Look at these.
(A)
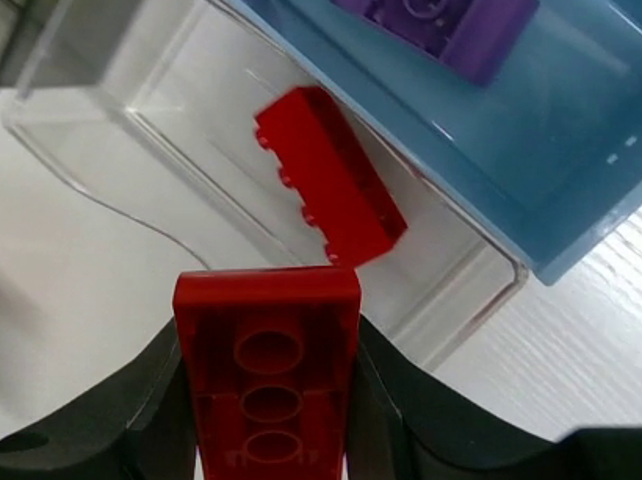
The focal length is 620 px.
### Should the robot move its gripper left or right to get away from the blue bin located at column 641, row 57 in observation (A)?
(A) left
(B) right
(A) left

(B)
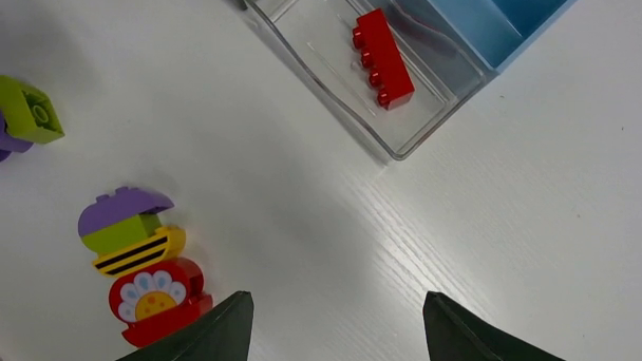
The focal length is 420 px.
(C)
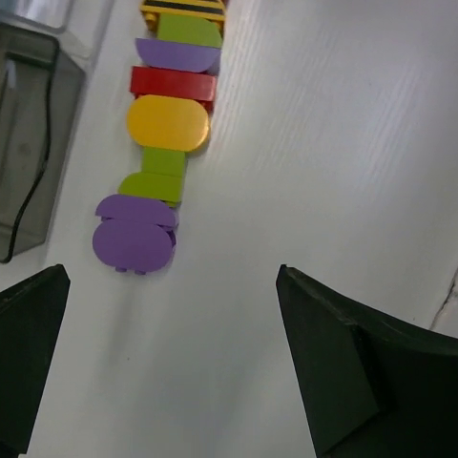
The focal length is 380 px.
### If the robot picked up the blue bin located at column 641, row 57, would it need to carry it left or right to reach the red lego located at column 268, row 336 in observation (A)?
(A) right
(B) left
(B) left

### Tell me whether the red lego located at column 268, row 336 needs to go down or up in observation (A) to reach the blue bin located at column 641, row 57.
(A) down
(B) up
(B) up

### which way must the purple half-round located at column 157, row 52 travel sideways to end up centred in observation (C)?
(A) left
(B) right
(B) right

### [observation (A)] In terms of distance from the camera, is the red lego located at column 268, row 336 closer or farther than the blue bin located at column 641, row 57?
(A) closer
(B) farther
(A) closer

